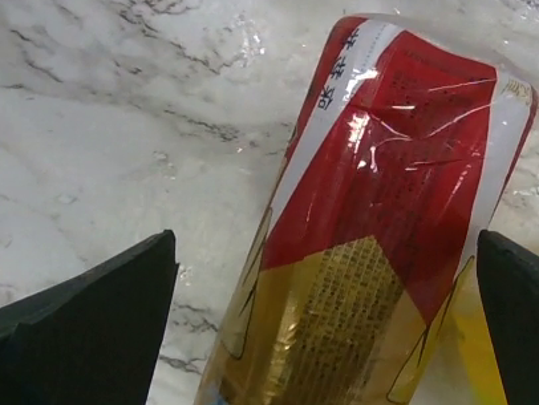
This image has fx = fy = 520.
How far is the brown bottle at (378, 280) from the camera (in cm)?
15.6
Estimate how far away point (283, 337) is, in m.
0.147
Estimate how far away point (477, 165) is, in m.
0.146
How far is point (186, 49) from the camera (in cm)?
20.8
